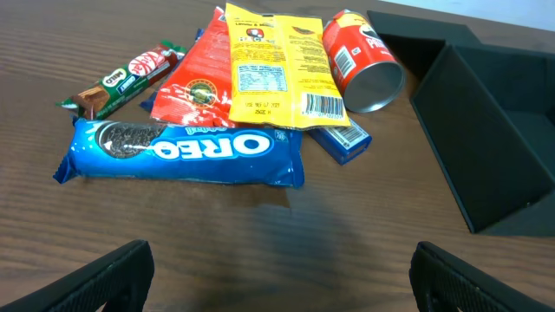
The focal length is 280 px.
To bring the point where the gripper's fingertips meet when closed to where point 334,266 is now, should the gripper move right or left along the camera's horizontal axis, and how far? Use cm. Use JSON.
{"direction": "right", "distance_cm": 4.3}

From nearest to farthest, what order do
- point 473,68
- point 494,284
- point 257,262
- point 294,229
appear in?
point 494,284, point 257,262, point 294,229, point 473,68

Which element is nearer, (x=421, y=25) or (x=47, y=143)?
(x=47, y=143)

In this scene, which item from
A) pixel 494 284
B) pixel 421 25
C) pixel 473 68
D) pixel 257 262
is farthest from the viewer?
pixel 421 25

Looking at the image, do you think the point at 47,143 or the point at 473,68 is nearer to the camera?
the point at 47,143

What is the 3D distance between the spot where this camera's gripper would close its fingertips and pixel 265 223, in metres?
0.13

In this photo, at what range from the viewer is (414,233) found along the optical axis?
0.24 meters

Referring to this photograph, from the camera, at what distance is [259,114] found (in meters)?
0.24

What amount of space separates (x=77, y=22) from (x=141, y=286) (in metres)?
0.40

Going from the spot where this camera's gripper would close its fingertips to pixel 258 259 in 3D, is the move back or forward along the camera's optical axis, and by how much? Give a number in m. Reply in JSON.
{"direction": "forward", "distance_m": 0.114}

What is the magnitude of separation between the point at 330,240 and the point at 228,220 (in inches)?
3.29

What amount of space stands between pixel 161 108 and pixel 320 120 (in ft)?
0.47

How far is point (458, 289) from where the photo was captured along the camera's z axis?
2.79 inches

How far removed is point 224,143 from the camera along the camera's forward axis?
0.22m

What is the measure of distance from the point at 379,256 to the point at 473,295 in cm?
17.0

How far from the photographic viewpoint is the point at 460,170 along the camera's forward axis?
271 mm

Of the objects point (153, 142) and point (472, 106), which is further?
point (472, 106)

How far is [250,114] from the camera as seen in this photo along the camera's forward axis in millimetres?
234

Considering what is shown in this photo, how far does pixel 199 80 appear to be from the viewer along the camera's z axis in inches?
10.41

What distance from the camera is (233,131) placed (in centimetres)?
22.9

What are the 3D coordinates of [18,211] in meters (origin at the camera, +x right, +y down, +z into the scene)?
(-0.190, 0.040, 0.203)

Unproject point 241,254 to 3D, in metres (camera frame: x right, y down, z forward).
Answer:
(-0.028, 0.073, 0.209)

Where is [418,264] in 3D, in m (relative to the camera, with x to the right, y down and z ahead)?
(0.045, 0.035, 0.091)

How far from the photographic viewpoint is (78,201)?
214 mm

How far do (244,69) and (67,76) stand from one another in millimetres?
196

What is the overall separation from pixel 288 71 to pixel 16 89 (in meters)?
0.26

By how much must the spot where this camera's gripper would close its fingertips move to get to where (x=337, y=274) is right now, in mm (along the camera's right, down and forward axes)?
(45, 55, 116)
